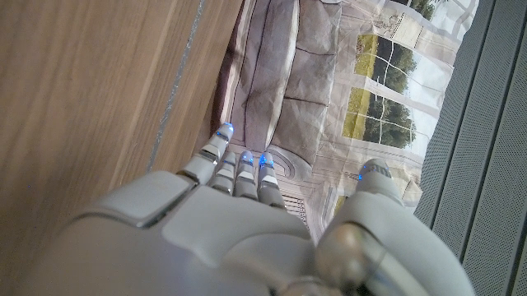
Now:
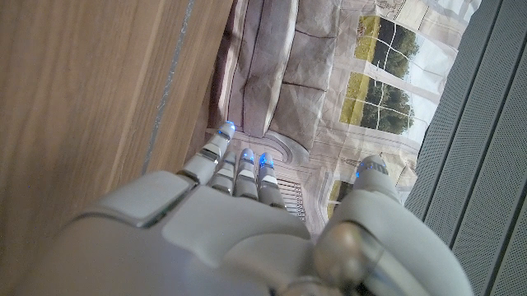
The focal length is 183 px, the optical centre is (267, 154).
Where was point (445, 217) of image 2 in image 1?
[450, 236]
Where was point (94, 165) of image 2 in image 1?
[90, 181]
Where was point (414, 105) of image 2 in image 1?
[415, 119]
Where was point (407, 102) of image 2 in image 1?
[408, 116]
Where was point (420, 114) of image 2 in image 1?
[421, 128]
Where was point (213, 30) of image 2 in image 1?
[217, 46]
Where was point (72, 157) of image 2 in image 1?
[68, 172]
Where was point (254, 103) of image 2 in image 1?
[255, 117]
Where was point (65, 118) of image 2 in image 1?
[62, 130]
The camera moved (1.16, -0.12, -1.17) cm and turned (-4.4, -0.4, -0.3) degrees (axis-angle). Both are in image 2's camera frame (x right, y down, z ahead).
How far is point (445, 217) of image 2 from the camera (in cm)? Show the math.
Same point in image 1: (450, 236)
Lens distortion: small, but non-square pixels can throw off triangulation
Depth ~ 117.2 cm
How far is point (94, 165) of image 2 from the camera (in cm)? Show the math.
Same point in image 1: (90, 181)
Lens distortion: small
Corrected for the turn = (90, 181) rotated by (4.4, 0.4, 0.3) degrees = (94, 166)
Disparity in y = 166 - 165 = 1 px, too small to triangulate
Depth ~ 20.8 cm
